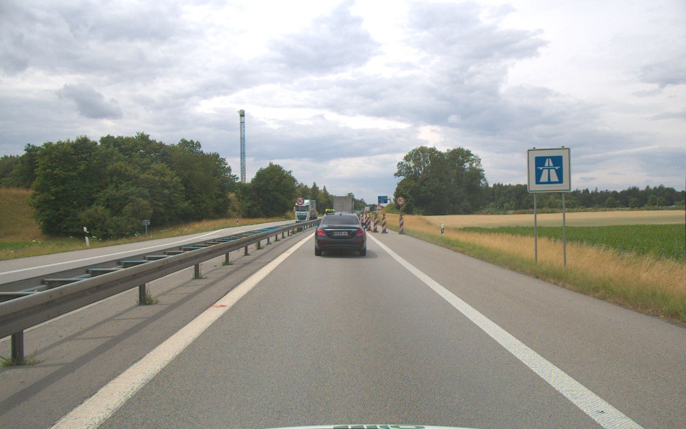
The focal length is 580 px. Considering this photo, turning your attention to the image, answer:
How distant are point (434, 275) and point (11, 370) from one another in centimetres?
995

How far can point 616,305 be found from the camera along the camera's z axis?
929cm

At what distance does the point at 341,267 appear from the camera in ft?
51.7

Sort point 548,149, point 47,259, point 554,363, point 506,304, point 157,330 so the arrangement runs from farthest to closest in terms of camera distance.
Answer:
point 47,259 > point 548,149 > point 506,304 > point 157,330 > point 554,363

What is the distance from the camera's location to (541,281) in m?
12.9

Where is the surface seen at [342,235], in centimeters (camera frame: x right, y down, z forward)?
(-20, 76, 1888)

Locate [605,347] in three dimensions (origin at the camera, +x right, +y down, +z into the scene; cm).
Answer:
(292, 148, 658)

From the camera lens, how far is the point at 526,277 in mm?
13551

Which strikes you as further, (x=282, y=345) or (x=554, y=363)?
(x=282, y=345)

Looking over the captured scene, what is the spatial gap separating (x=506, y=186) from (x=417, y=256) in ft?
12.9

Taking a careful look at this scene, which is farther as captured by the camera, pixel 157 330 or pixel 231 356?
pixel 157 330

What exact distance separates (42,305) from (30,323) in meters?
0.40

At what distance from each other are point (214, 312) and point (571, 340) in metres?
4.96

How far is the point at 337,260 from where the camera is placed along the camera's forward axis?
60.2ft

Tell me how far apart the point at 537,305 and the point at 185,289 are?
265 inches

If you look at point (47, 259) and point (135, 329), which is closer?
point (135, 329)

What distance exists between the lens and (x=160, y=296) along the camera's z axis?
35.2 feet

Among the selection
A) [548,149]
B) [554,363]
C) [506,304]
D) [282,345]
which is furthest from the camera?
[548,149]

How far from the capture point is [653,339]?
6938 millimetres

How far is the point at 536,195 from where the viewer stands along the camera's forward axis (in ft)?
58.2

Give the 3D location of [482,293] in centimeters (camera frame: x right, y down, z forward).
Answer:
(251, 147, 1079)

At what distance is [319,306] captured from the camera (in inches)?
360

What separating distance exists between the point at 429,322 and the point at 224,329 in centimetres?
275
